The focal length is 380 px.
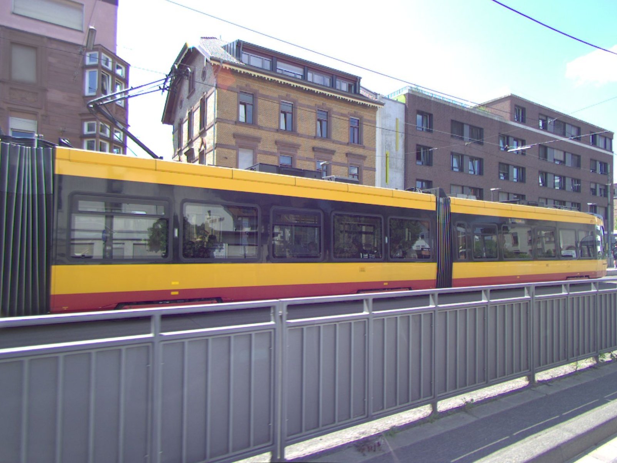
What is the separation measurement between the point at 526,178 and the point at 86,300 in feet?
152

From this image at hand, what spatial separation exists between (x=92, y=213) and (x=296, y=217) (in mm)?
4967

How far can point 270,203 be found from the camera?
9085mm

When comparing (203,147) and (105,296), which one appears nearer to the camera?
(105,296)

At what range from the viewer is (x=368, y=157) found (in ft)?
100

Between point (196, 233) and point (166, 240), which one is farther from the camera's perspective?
point (196, 233)

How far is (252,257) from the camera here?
29.0 ft

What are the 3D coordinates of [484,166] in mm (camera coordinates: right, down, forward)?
(17698, -6276, 38670)

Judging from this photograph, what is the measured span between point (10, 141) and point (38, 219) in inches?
53.6

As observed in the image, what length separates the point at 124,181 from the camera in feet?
24.4

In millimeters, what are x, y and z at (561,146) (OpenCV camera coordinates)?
(30606, -9860, 46947)

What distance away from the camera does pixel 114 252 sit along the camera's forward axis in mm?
7161

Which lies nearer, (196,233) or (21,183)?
(21,183)

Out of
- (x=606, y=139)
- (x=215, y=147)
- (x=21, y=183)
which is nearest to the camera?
(x=21, y=183)

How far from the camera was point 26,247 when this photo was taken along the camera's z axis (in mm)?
6658

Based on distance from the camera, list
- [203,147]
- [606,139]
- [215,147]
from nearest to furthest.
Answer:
[215,147], [203,147], [606,139]

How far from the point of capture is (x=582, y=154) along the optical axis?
50.1 meters

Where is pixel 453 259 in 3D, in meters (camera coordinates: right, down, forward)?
(4.82, 0.90, 12.75)

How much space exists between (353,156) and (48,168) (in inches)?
974

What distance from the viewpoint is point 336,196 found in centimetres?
1024

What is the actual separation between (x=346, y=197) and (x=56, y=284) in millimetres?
6916

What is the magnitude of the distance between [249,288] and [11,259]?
453 cm

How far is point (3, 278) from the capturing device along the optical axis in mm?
6443
